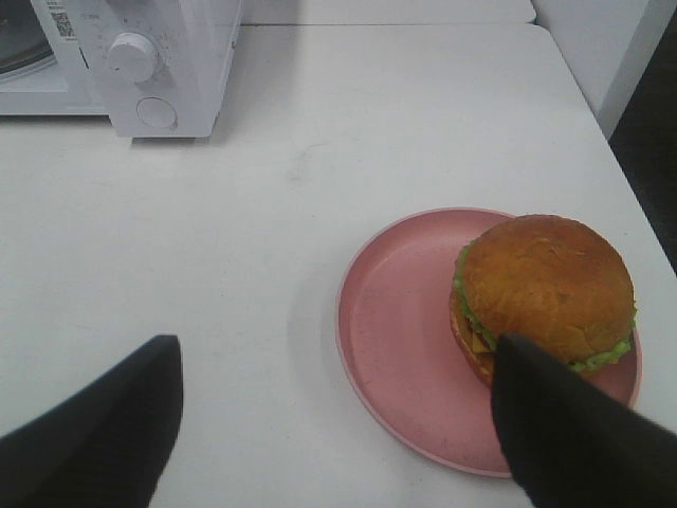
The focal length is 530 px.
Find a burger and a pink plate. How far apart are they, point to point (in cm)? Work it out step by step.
Burger: at (540, 277), depth ~ 30.1 cm
Pink plate: at (409, 375), depth ~ 36.3 cm
Offset in the image plane ~ 9.7 cm
Depth offset = 36.3 - 30.1 = 6.2 cm
Total distance = sqrt(offset in the image plane**2 + depth offset**2) = sqrt(9.7**2 + 6.2**2) = 11.5 cm
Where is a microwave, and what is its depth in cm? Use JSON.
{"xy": [140, 62], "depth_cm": 43.6}
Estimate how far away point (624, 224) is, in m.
0.459
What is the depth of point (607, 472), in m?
0.076
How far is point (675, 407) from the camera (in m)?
0.354
